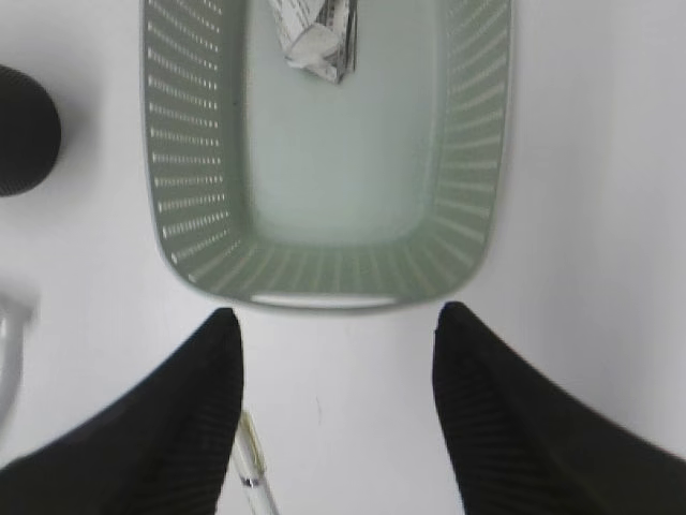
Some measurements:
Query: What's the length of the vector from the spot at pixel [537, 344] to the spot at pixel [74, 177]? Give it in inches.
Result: Approx. 11.4 inches
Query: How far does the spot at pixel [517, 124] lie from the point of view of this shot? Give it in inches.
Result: Approx. 11.9 inches
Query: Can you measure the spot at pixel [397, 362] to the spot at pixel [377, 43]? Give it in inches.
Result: Approx. 7.3 inches
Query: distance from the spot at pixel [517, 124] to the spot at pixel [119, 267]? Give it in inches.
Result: Approx. 9.7 inches
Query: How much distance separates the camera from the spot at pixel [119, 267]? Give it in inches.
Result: Approx. 12.4 inches
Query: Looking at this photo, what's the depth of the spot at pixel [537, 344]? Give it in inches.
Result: Approx. 12.5 inches
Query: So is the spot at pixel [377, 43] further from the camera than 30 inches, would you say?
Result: No
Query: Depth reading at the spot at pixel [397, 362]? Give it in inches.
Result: Approx. 12.6 inches
